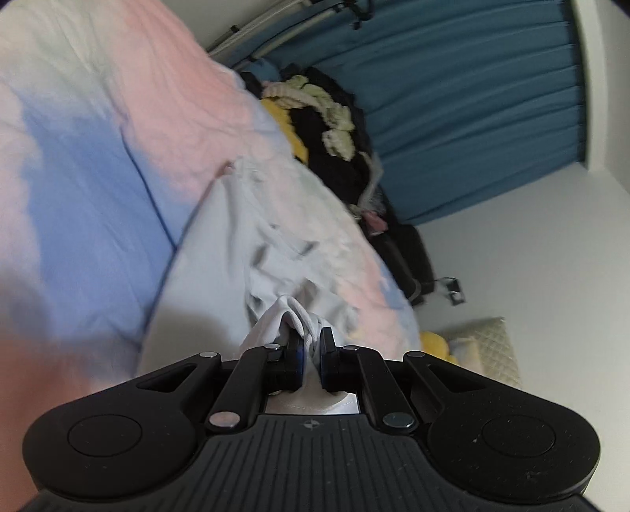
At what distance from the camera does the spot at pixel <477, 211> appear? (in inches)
Estimated at 74.8 inches.

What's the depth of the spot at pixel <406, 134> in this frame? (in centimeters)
Approximately 157.6 centimeters.

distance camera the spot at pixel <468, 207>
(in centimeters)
About 196.3 centimeters from the camera.

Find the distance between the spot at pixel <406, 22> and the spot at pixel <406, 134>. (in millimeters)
Roughly 693 millimeters.

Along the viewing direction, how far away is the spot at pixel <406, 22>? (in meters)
1.042 meters or so.

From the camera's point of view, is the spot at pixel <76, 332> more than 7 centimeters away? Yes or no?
yes

